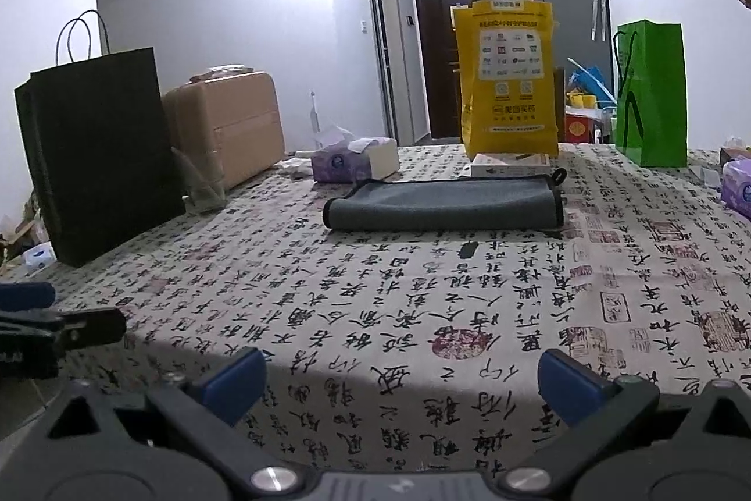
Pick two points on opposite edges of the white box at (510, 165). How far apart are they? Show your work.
Actual span ≈ 13.4 cm
Edges: (469, 165), (551, 165)
Span in the image = 551 - 469 = 82 px
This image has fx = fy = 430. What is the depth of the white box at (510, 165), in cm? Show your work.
Distance = focal length × actual span / span in the image = 430 × 13.4 / 82 = 70.3 cm
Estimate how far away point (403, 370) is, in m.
0.288
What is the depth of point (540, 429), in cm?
24.9
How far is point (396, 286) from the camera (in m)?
0.399
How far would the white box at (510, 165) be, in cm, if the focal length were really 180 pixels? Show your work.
Distance = focal length × actual span / span in the image = 180 × 13.4 / 82 = 29.4 cm
